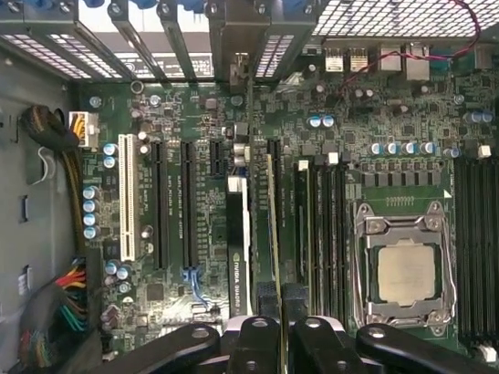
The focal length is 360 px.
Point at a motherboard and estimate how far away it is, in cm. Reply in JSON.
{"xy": [193, 119], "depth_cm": 26.1}
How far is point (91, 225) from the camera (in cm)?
24.8
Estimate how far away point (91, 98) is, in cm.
25.3
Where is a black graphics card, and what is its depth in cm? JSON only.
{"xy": [236, 255], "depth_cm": 19.3}
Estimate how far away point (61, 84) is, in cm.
23.7
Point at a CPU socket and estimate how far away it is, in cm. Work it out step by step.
Pixel: (405, 269)
Edges: (352, 271), (451, 267)
Apparent size = √((451 − 352)² + (271 − 267)²) = 99 px
True size ≈ 7.8 cm
Depth = focal length × true size ÷ apparent size = 360 × 7.8 ÷ 99 = 28.4 cm
